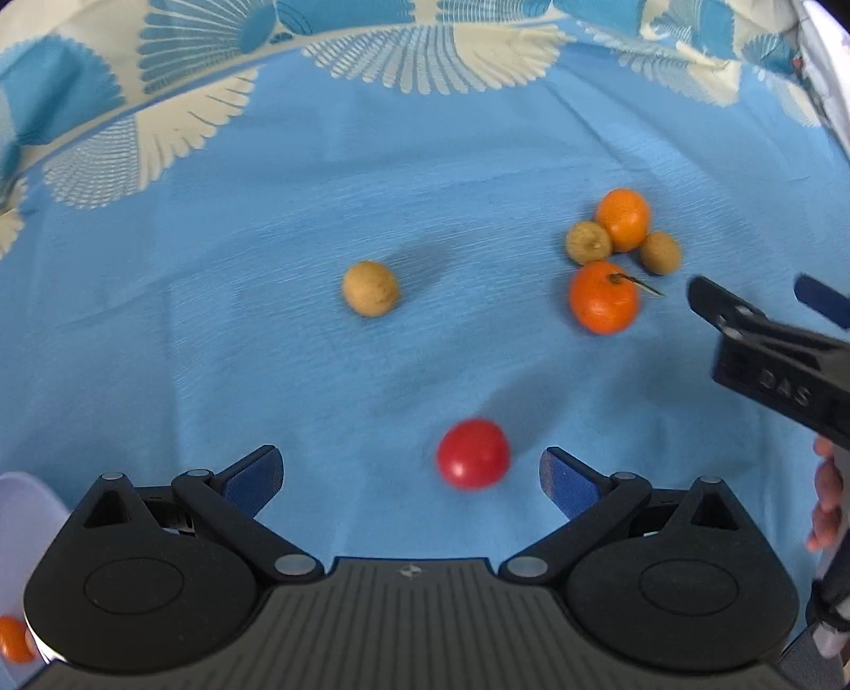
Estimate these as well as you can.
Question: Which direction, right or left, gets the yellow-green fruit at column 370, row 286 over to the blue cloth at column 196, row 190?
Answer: Left

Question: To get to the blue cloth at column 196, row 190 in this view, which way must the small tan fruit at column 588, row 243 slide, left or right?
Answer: Left

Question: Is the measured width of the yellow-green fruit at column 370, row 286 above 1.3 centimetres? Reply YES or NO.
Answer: YES

